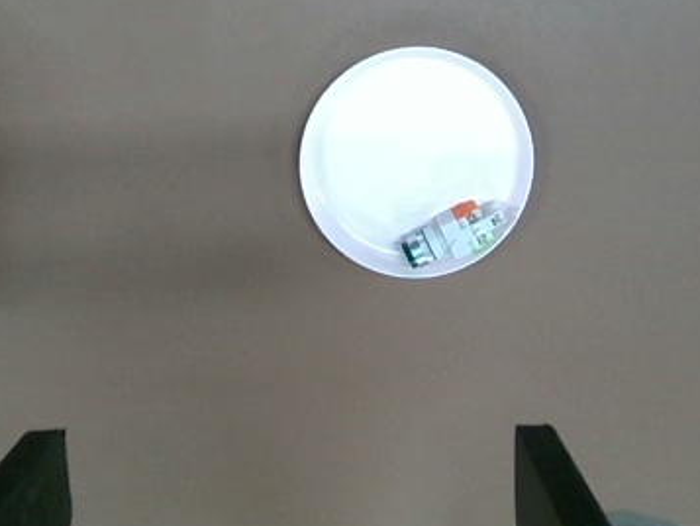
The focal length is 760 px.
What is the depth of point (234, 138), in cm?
61.4
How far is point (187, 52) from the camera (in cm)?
60.3
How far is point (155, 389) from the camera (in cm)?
65.0
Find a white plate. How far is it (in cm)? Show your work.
Pixel: (418, 132)
Edge pixels: (300, 162), (532, 162)
Size in pixels = 532 - 300 = 232 px
True size ≈ 18.2 cm
Distance from the camera = focal length · true size / size in pixels = 760 · 18.2 / 232 = 59.6 cm
